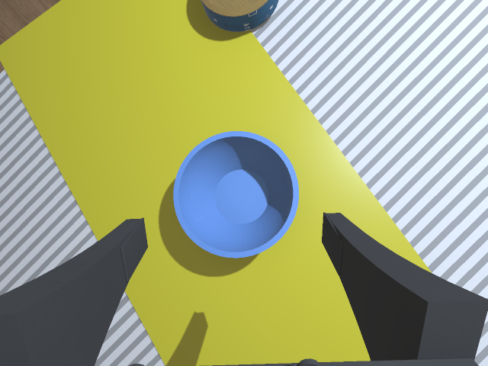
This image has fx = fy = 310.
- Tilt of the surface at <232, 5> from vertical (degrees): 89 deg
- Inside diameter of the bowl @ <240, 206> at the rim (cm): 10.2 cm
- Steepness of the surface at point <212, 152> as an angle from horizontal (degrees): 64 deg
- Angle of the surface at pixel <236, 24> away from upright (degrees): 0 deg
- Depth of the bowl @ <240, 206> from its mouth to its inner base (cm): 4.2 cm
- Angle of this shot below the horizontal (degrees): 80 deg
